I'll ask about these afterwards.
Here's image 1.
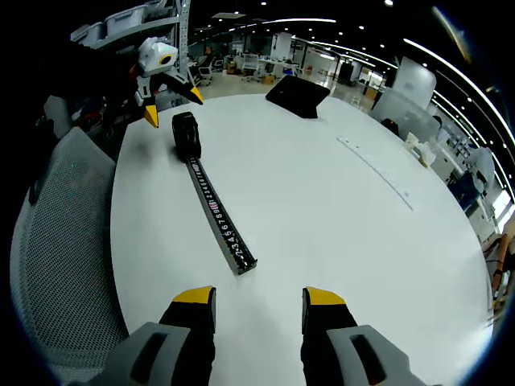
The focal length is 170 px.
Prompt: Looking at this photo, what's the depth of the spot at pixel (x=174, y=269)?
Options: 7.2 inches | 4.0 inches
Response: 7.2 inches

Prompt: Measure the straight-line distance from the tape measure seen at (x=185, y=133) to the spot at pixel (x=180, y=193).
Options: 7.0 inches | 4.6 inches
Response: 4.6 inches

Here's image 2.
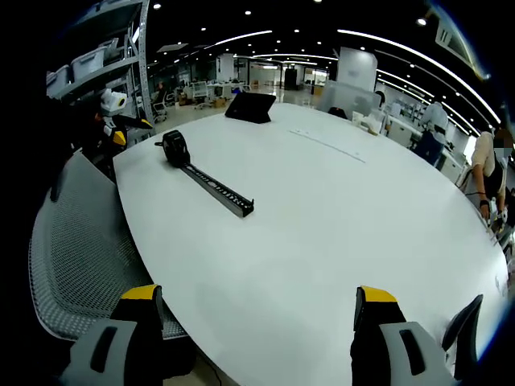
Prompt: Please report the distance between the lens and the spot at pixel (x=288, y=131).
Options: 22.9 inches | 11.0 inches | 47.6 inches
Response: 22.9 inches

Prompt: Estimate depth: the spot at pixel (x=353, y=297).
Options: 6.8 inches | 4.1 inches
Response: 6.8 inches

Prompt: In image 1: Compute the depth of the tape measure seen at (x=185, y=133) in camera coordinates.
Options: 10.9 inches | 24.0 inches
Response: 10.9 inches

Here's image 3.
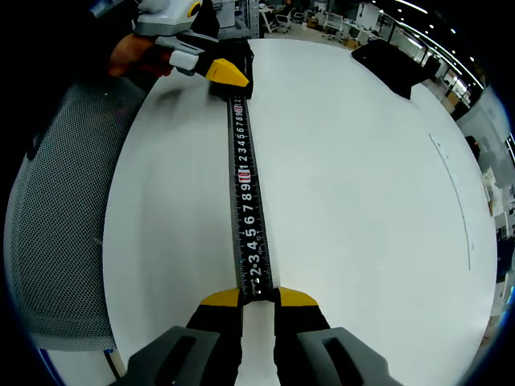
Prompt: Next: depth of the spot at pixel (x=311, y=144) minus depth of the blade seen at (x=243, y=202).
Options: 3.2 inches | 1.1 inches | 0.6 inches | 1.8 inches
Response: 1.8 inches

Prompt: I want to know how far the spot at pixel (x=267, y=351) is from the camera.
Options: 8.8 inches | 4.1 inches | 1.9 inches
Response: 4.1 inches

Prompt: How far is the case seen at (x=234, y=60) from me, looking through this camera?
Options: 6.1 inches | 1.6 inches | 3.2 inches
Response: 6.1 inches

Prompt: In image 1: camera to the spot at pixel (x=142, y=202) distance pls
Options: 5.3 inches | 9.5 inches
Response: 9.5 inches

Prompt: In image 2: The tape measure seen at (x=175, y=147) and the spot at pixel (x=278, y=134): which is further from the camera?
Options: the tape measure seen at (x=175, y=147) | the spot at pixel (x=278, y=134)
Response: the spot at pixel (x=278, y=134)

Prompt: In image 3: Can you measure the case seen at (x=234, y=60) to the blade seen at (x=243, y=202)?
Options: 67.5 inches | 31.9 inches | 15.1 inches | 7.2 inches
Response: 7.2 inches

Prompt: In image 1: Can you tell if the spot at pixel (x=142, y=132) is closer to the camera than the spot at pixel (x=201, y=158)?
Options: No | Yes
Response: No

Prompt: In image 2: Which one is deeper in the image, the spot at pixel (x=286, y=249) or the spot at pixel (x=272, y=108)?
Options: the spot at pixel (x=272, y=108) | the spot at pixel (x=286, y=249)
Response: the spot at pixel (x=272, y=108)

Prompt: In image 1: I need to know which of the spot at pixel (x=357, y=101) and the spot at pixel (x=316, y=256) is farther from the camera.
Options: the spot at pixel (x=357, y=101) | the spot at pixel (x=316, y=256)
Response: the spot at pixel (x=357, y=101)

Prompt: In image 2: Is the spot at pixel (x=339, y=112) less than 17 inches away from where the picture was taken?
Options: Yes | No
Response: No

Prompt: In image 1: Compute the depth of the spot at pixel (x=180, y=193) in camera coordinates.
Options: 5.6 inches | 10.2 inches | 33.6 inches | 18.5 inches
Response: 10.2 inches

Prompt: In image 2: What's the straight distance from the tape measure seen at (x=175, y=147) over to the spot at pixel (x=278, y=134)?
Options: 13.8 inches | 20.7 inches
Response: 13.8 inches

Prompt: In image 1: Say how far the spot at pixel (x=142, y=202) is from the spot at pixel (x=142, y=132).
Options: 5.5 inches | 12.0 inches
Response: 12.0 inches

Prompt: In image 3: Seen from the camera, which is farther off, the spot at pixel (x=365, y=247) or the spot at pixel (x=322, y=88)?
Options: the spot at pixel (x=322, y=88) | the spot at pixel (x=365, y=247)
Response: the spot at pixel (x=322, y=88)

